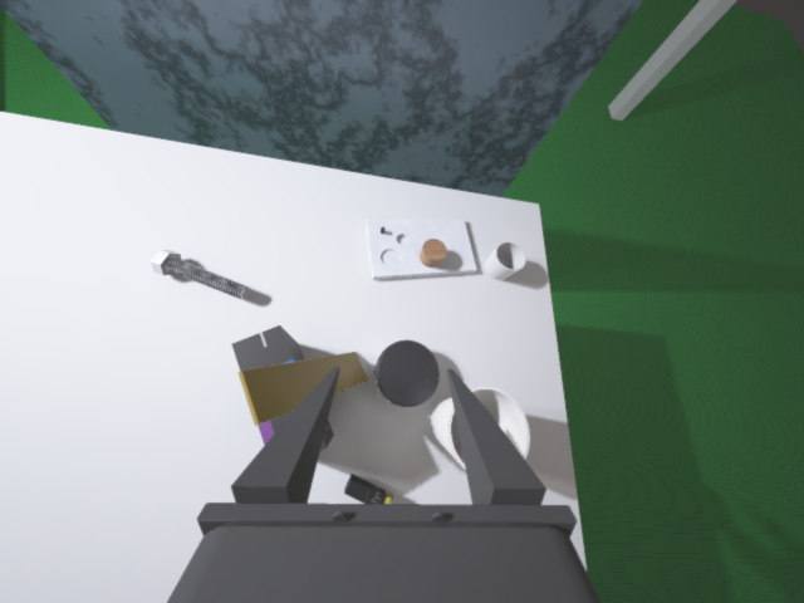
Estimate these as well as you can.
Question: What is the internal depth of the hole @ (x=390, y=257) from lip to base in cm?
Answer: 0.3 cm

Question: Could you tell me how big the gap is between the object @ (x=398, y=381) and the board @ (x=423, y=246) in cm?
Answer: 10.4 cm

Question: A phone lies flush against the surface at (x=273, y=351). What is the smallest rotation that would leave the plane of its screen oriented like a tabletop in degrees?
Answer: 0 degrees

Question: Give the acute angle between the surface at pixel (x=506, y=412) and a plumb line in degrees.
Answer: 7 degrees

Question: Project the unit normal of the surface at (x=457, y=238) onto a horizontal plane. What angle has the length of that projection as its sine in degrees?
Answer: 0 degrees

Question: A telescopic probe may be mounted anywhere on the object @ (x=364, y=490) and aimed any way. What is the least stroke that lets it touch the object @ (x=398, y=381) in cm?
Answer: 9.2 cm

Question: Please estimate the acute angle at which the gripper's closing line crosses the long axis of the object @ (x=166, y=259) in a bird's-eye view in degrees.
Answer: 19 degrees

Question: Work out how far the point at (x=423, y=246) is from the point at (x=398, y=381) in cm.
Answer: 20.1 cm

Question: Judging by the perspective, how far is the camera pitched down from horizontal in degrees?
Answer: 68 degrees

